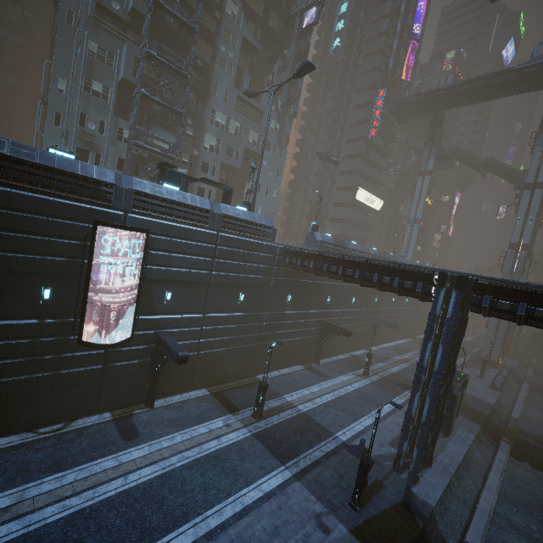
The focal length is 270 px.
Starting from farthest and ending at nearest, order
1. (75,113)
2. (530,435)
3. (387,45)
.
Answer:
1. (387,45)
2. (530,435)
3. (75,113)

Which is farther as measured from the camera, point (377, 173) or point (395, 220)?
point (395, 220)

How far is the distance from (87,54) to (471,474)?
144ft

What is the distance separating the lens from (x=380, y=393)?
84.6ft

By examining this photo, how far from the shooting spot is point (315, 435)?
58.6 ft

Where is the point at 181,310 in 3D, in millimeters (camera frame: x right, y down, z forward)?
(-6178, 2697, 18562)

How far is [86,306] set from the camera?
1420cm

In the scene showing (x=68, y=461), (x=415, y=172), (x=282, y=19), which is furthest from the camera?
(x=415, y=172)

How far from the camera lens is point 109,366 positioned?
15.9 metres

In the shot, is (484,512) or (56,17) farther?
(56,17)

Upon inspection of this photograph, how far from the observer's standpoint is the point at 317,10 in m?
32.6

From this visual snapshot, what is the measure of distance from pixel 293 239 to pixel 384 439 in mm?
41630

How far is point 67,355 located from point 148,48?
1040 inches

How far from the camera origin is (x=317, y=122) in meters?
54.7

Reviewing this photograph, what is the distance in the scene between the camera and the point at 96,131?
2491 cm

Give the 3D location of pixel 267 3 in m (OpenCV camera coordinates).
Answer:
(-0.48, -33.65, 34.12)

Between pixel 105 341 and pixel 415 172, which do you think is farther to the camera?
pixel 415 172

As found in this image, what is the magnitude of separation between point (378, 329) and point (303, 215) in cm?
2941

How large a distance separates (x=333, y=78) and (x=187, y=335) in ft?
194

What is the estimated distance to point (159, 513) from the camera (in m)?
11.1

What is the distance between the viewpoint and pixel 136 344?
16.7 meters

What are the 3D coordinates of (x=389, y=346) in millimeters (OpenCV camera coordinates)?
(18367, 11737, 42438)

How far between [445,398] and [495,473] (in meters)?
7.22
